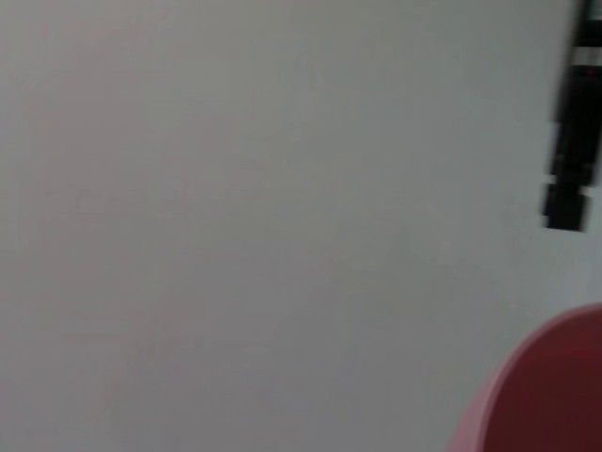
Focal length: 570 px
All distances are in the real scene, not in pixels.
The Euclidean distance from point (340, 292) to point (177, 247) measures 11.9 centimetres.
The estimated depth of point (494, 292) from the camera is 46.4 centimetres.
Between point (451, 137) and point (340, 292), the one closer to the camera is point (340, 292).
Out of point (177, 247) and point (393, 154), the one further from the camera is point (393, 154).
